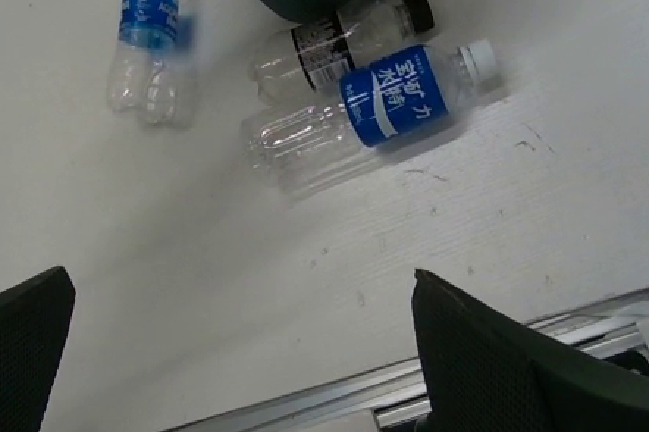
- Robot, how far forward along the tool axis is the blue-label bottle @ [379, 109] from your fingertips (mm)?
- 258 mm
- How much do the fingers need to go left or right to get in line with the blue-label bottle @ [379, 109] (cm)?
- 9.2 cm right
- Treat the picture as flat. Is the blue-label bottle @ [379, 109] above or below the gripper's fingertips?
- above
